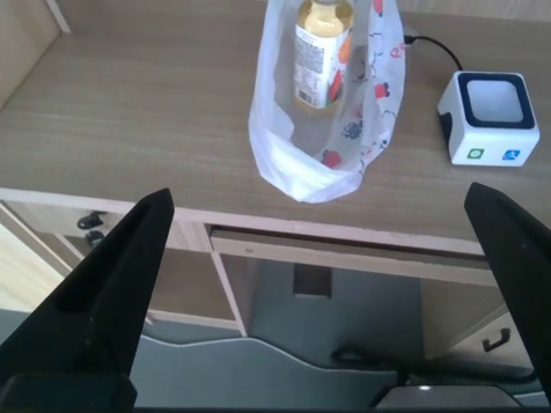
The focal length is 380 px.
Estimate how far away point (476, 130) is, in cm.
46.5
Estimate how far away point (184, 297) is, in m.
1.020
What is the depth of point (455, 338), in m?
0.859
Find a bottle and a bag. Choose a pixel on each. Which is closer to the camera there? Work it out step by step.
Bottle: at (314, 68), depth ≈ 48.9 cm
Bag: at (314, 172), depth ≈ 39.4 cm
Depths: 39.4 < 48.9
Closer to the camera: bag
